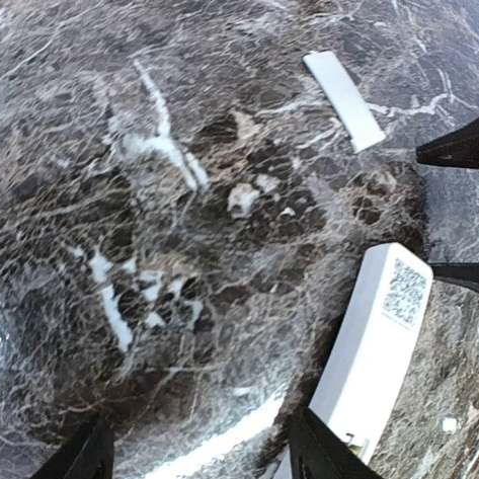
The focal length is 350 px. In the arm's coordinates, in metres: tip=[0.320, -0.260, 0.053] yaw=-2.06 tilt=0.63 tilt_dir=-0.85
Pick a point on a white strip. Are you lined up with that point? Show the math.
White strip: pixel (325, 66)
Where the gripper would land if it went straight down: (176, 395)
Offset right in the picture: about 0.086 m
Offset up in the picture: about 0.167 m
Picture right, in the arm's axes = (cos(yaw), sin(yaw)) = (cos(-2.06), sin(-2.06)) = (-0.470, -0.883)
Picture up, in the arm's axes = (-sin(yaw), cos(yaw)) = (0.883, -0.470)
Move = offset right * picture right + offset up * picture up = 0.086 * (-0.470, -0.883) + 0.167 * (0.883, -0.470) = (0.107, -0.154) m
Target = tip + move = (0.320, -0.260) + (0.107, -0.154) = (0.427, -0.414) m
Distance to move = sqrt(0.107^2 + (-0.154)^2) = 0.188 m
Lined up (within 0.02 m)? 0.188 >= 0.02, so no
